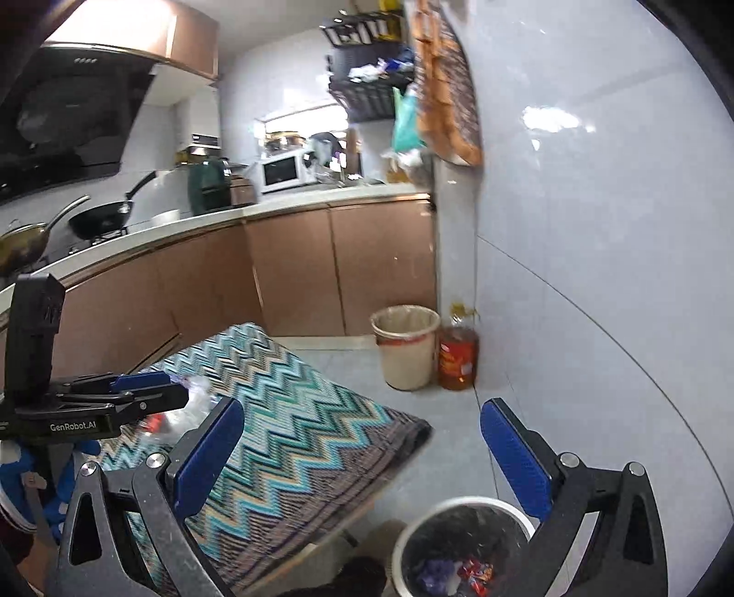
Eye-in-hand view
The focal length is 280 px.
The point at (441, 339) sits 105.6 cm from the camera.
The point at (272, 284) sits 136.7 cm from the camera.
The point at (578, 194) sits 27.7 cm from the camera.
